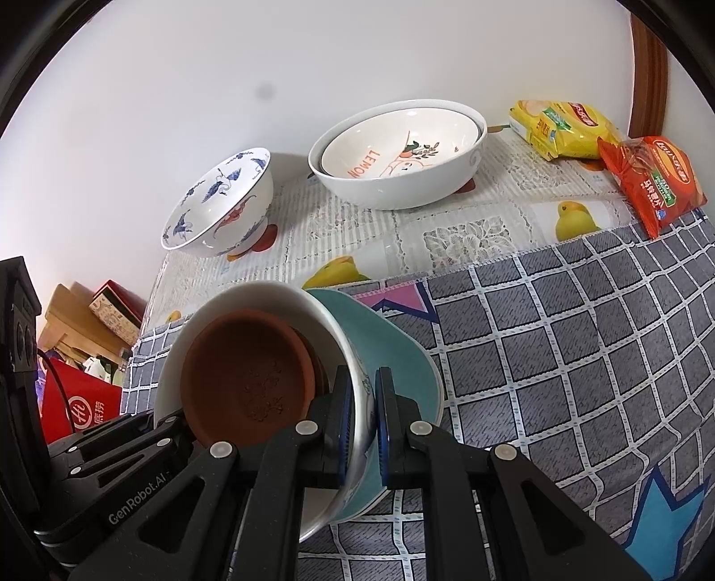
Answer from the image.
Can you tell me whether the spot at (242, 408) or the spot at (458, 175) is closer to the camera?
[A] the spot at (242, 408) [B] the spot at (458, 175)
A
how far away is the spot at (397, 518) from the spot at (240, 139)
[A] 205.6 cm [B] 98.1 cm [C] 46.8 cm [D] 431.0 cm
C
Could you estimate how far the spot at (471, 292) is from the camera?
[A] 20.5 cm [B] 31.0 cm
A
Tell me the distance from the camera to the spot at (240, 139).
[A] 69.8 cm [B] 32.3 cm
B
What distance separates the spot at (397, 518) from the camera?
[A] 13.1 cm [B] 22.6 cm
A
